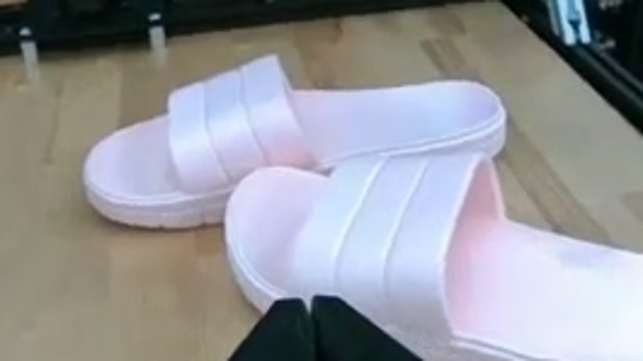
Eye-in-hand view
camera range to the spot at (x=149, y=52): 663 millimetres
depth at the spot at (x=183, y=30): 688 millimetres
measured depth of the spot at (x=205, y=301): 394 millimetres
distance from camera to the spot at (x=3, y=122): 567 millimetres
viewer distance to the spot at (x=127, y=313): 386 millimetres
